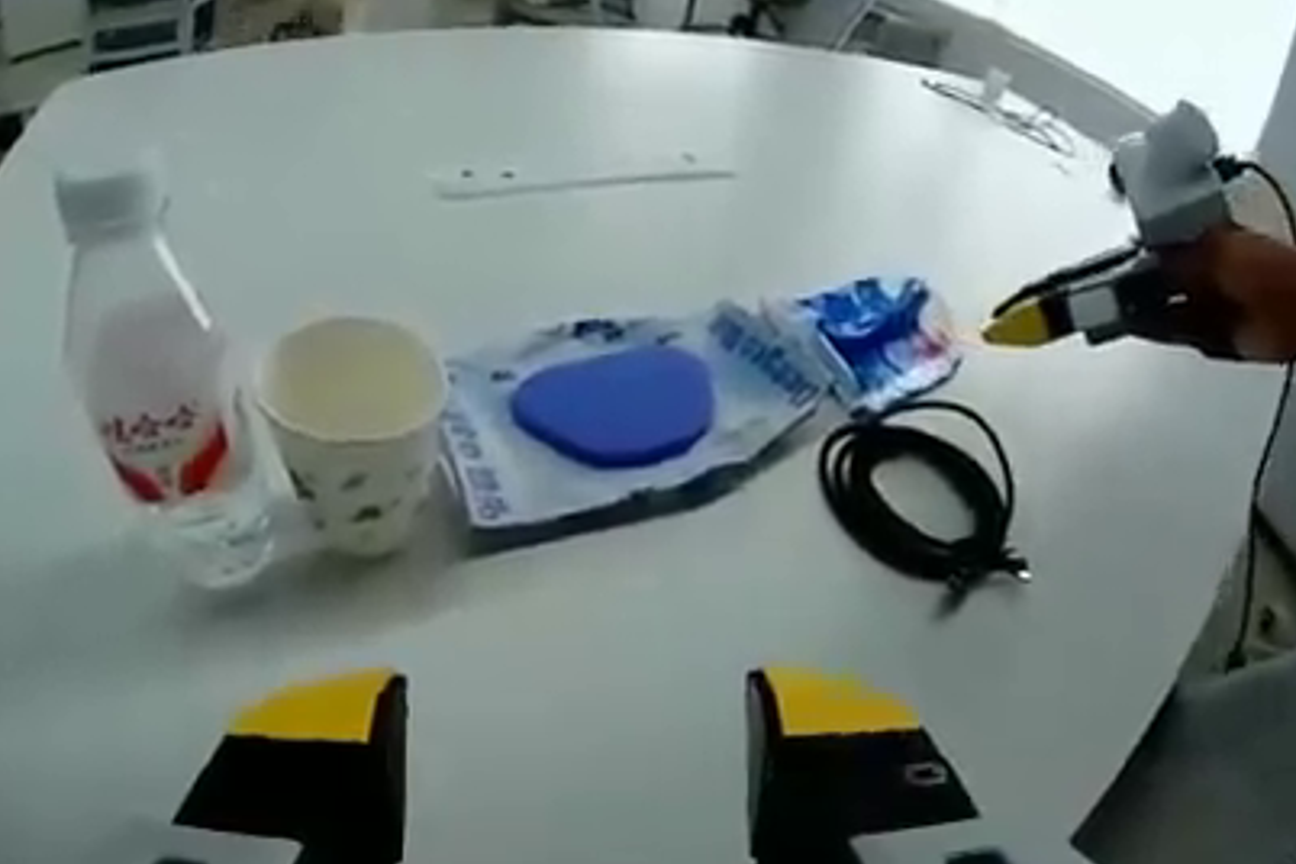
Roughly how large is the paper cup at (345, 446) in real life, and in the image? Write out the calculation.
True span ~ 8.8 cm
Endpoints: (331, 545), (363, 321)
Apparent span = sqrt((363 - 331)**2 + (545 - 321)**2) = 226 px
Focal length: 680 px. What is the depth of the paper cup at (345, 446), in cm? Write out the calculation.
Distance = focal length * true span / apparent span = 680 * 8.8 / 226 = 26.5 cm
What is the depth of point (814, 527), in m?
0.308
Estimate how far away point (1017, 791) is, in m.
0.202
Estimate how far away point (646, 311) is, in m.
0.427
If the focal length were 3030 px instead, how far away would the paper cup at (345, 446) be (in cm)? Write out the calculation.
Distance = focal length * true span / apparent span = 3030 * 8.8 / 226 = 118.0 cm
